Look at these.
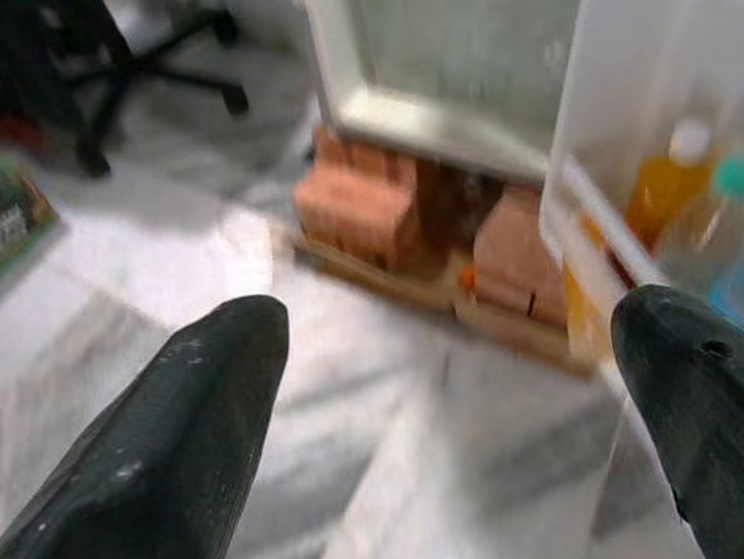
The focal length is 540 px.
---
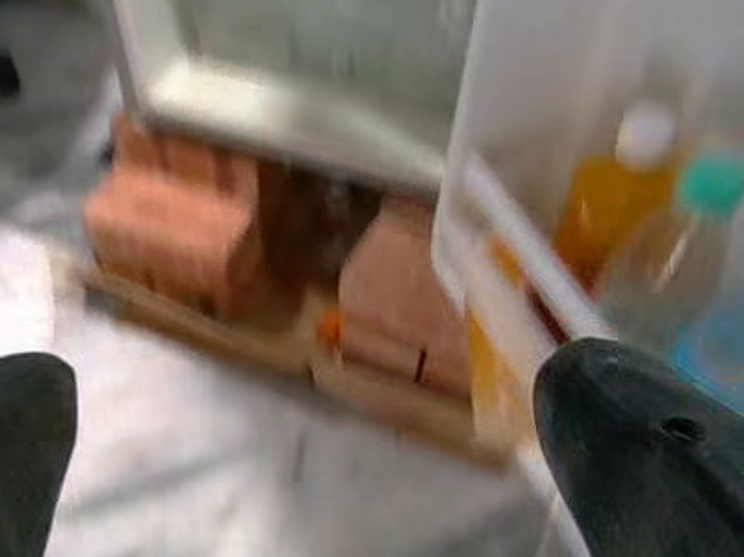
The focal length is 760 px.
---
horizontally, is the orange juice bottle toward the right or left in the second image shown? Right.
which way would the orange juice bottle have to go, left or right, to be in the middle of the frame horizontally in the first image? Left.
